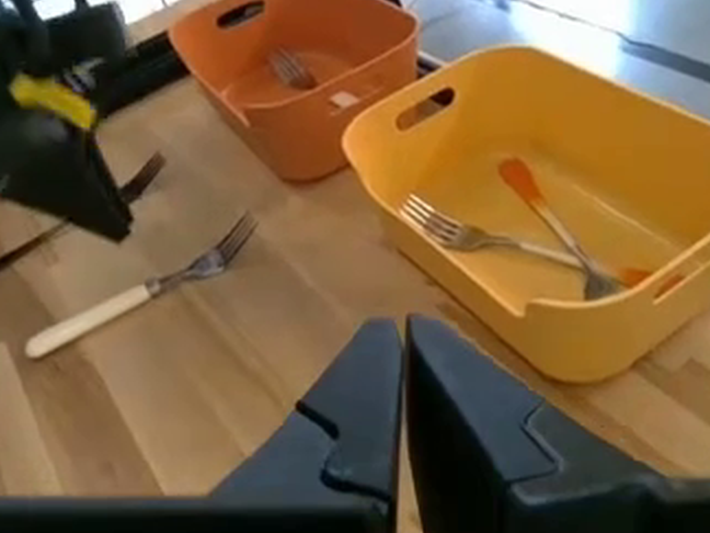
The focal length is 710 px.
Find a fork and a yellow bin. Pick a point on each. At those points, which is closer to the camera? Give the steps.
Fork: at (209, 266), depth ≈ 48.6 cm
Yellow bin: at (656, 180), depth ≈ 39.4 cm
Compare the depths: 39.4 < 48.6
Answer: yellow bin
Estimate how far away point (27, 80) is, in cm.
38.7
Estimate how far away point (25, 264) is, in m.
0.53
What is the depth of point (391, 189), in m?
0.45
